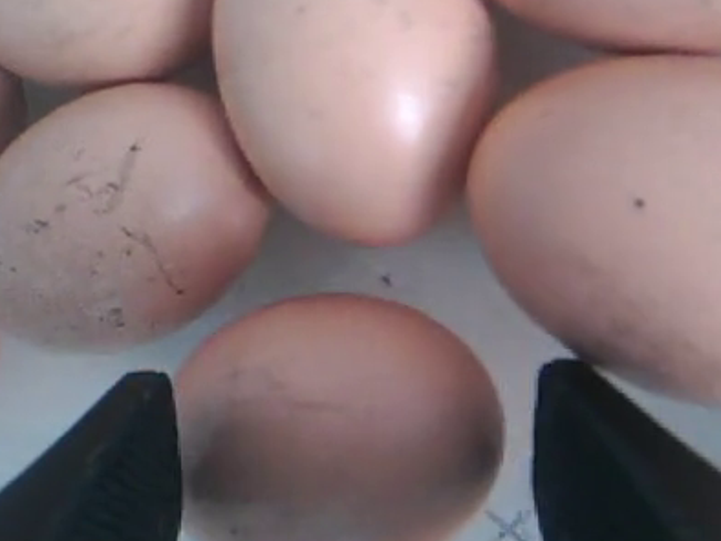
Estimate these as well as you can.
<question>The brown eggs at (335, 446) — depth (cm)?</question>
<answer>11.4 cm</answer>
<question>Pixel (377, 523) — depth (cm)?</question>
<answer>11.5 cm</answer>
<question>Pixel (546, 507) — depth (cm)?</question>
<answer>11.7 cm</answer>
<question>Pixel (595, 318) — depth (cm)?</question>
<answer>10.5 cm</answer>
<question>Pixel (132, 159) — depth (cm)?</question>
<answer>12.9 cm</answer>
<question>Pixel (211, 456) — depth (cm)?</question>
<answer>11.9 cm</answer>
